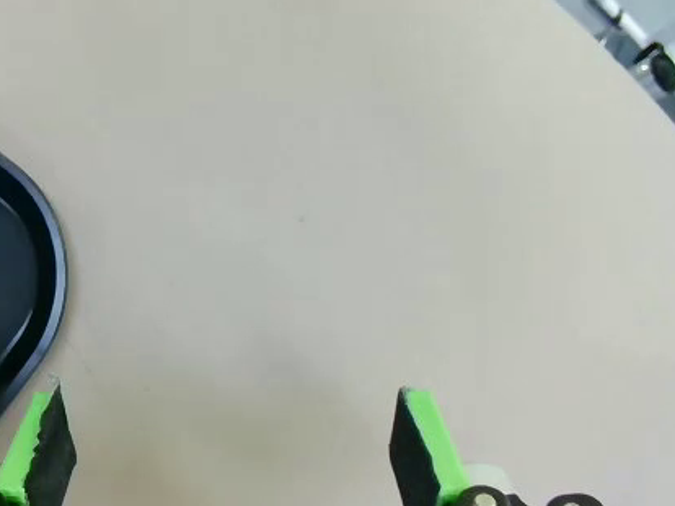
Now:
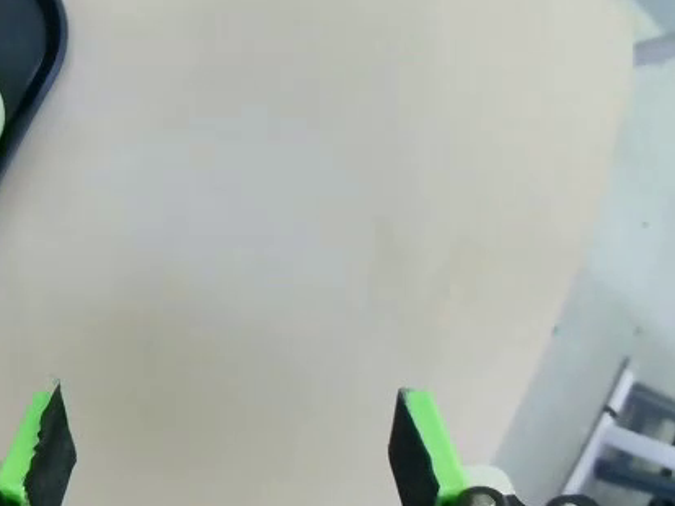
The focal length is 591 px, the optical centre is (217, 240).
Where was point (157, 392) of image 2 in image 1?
out of view
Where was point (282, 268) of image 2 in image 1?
out of view
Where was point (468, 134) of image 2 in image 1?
[597, 462]
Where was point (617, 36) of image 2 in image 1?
out of view
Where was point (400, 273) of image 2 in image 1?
out of view
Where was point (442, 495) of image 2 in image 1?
on the gripper
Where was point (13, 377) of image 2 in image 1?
out of view
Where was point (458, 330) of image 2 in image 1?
out of view
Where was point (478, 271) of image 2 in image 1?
out of view
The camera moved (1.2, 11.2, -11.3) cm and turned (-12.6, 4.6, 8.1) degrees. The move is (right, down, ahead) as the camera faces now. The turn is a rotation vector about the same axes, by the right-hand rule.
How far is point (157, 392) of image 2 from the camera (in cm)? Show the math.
In image 1: out of view, so can't triangulate
Depth: about 37.2 cm
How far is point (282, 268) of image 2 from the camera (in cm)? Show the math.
In image 1: out of view, so can't triangulate
Depth: about 38.6 cm
